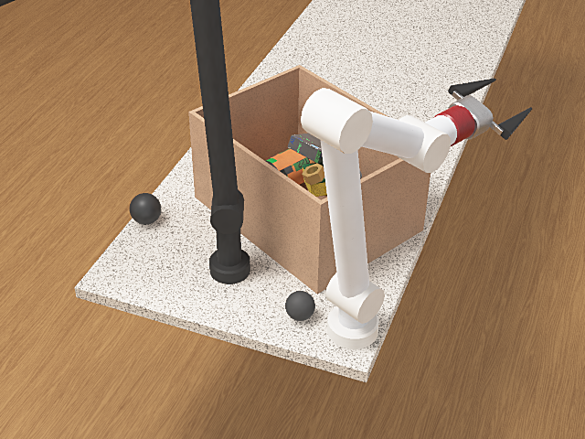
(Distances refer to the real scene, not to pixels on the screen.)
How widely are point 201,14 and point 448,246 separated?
158.8 centimetres

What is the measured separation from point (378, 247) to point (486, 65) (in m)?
0.860

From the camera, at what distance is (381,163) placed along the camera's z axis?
1.925m

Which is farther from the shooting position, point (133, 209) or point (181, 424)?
point (181, 424)

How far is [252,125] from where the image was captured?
200.1cm

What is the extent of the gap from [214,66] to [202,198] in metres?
0.524

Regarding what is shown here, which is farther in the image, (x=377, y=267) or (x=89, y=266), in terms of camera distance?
(x=89, y=266)

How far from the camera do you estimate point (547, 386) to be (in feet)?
7.903

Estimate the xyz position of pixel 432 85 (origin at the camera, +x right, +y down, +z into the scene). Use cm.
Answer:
(36.5, -34.8, 238.3)

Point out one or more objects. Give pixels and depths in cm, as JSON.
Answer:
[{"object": "nut", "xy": [313, 174], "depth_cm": 177.6}, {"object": "box", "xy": [306, 146], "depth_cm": 186.0}]

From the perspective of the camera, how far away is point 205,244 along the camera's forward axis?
6.173 feet

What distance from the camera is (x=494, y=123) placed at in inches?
63.75

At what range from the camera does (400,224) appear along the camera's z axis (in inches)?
72.89

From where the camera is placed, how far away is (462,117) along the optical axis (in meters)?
1.566

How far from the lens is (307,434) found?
2279 mm

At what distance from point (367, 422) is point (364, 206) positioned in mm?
794

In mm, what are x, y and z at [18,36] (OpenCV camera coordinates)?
(-1157, -775, 3873)
